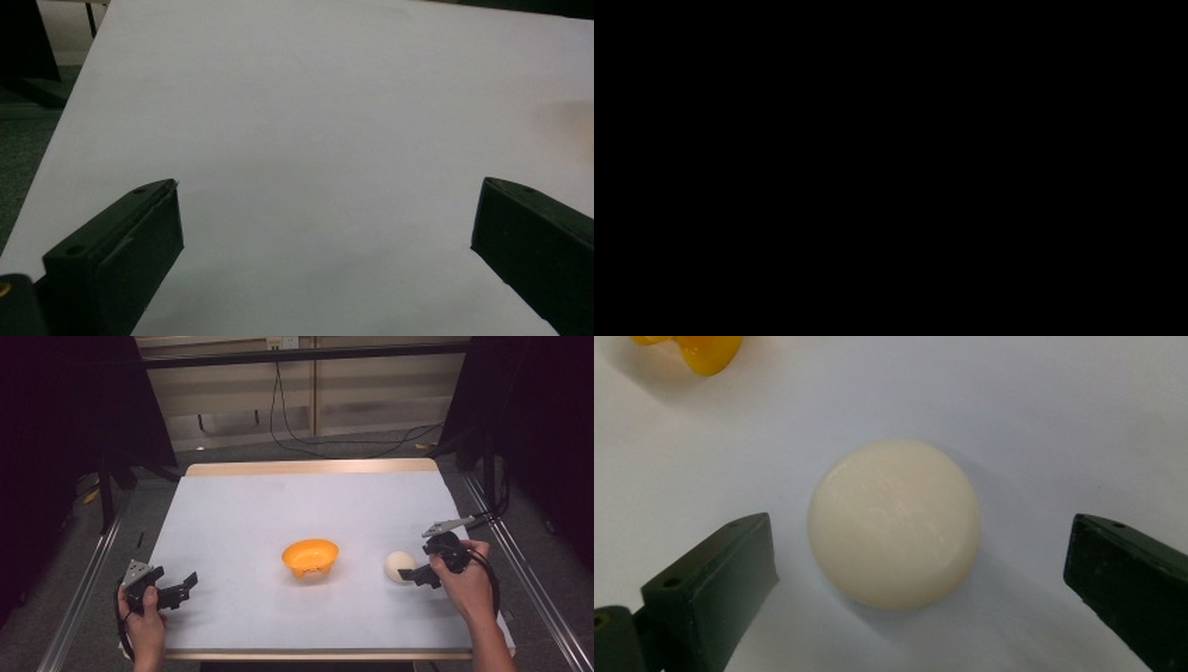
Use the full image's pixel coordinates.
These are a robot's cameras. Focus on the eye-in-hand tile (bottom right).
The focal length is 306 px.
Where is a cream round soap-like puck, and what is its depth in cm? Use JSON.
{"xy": [894, 523], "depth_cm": 10.8}
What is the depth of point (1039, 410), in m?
0.159
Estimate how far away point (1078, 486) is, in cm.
14.3
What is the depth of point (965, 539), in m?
0.107
